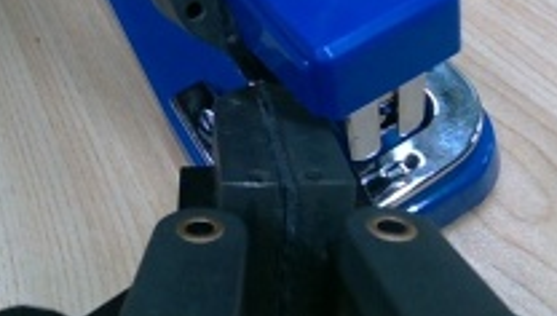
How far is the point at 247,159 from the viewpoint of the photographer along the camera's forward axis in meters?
0.07

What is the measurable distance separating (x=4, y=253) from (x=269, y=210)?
0.273 feet

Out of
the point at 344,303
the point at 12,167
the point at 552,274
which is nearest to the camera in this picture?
the point at 344,303

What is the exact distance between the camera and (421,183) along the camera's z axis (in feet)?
0.37

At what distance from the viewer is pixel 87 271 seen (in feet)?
0.40

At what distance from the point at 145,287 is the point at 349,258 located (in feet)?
0.07

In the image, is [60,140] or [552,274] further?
[60,140]

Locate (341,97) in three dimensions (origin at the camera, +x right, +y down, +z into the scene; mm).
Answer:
(8, -8, 78)

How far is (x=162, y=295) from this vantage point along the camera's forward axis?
0.184 feet

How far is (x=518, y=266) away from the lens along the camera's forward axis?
119 millimetres

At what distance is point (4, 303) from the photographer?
12.0cm

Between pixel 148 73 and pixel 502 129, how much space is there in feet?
0.27

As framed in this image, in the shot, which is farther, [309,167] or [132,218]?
[132,218]

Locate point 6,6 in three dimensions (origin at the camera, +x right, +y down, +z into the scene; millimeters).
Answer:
(-85, -47, 170)

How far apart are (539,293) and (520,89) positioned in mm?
48

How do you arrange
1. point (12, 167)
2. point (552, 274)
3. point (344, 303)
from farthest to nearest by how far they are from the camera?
point (12, 167), point (552, 274), point (344, 303)

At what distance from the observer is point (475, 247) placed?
0.399 feet

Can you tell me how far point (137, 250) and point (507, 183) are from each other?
0.08 meters

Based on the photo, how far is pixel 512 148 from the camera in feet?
0.43

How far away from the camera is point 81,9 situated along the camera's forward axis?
0.545 feet

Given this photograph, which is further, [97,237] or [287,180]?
[97,237]

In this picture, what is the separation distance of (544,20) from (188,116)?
0.306 feet

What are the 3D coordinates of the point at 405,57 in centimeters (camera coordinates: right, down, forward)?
(1.7, -1.3, 7.8)
